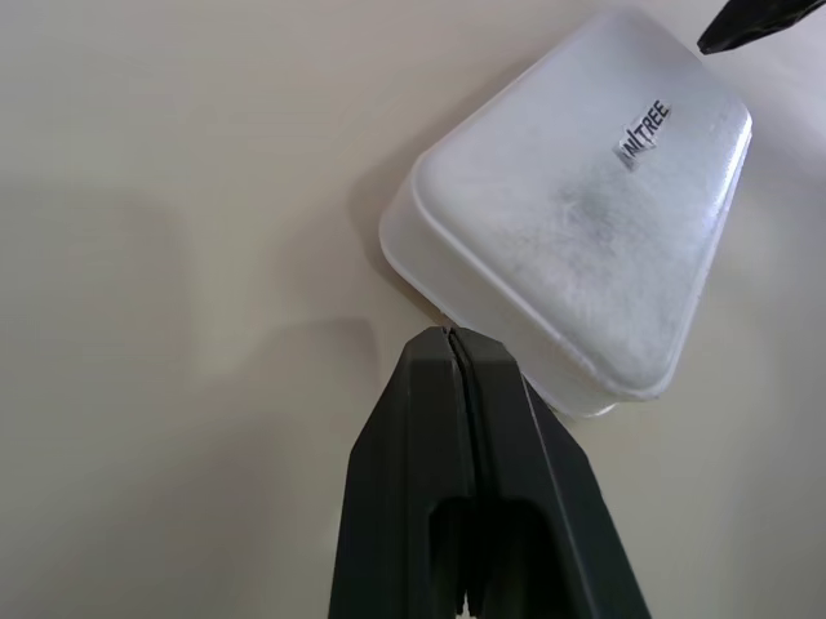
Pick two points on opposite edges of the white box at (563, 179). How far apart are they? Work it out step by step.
True size ≈ 7.7 cm
Edge pixels: (483, 109), (699, 297)
Size in pixels = √((699 − 483)² + (297 − 109)²) = 286 px
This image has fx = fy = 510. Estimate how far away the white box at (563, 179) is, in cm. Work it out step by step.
Distance from the camera = focal length × true size ÷ size in pixels = 510 × 7.7 ÷ 286 = 13.7 cm
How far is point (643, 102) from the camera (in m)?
0.167
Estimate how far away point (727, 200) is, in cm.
16.5
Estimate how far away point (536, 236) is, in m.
0.121
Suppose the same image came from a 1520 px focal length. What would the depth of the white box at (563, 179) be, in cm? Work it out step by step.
Distance from the camera = focal length × true size ÷ size in pixels = 1520 × 7.7 ÷ 286 = 40.9 cm
